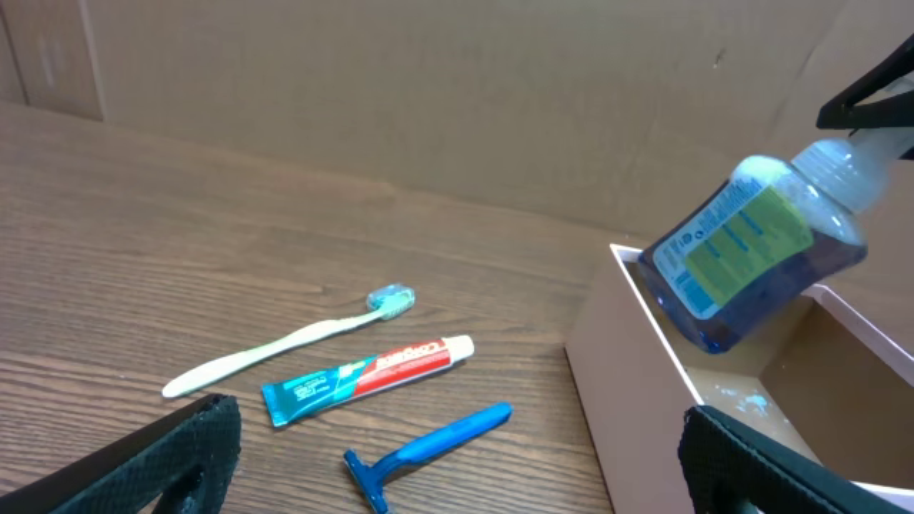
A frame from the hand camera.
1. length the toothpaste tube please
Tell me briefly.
5.6 inches end to end.
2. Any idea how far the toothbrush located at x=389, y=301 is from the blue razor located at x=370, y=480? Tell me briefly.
Close to 6.1 inches.
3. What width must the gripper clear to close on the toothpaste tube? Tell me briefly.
Close to 0.9 inches.
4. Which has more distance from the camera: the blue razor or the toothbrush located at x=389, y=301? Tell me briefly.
Probably the toothbrush.
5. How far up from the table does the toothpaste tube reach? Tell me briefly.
Its top is 0.8 inches up.
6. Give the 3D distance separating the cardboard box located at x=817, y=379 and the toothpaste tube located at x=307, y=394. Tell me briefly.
Close to 14.8 inches.
